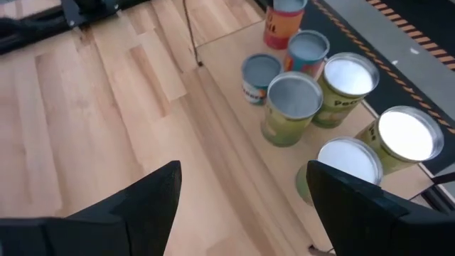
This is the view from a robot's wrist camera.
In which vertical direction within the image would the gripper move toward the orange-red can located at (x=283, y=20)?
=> up
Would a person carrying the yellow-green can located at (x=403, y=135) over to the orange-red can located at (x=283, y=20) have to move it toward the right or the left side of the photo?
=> left
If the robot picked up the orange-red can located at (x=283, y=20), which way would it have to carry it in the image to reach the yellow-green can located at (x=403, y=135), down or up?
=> down
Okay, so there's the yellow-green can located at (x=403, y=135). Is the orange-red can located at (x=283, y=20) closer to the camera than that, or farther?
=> farther
